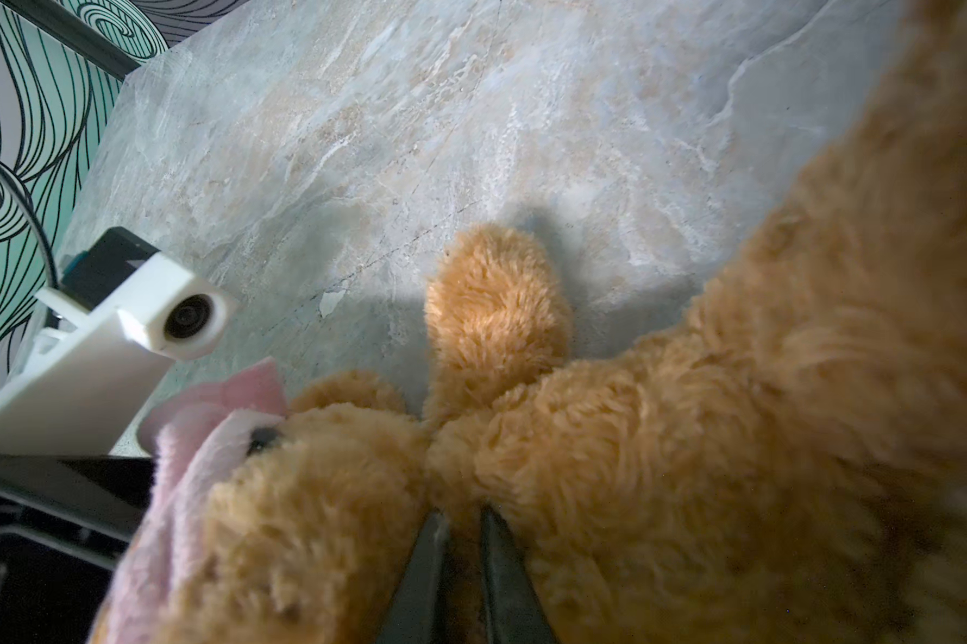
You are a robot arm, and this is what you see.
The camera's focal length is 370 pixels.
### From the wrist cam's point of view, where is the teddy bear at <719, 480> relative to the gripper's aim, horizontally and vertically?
Approximately 2.3 inches right and 0.8 inches up.

